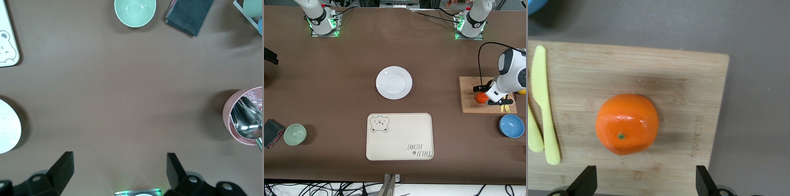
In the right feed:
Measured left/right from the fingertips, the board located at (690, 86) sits 54 mm to the right.
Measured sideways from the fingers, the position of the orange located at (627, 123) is 21 mm to the left.
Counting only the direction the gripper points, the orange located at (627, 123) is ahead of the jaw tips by 18 mm.
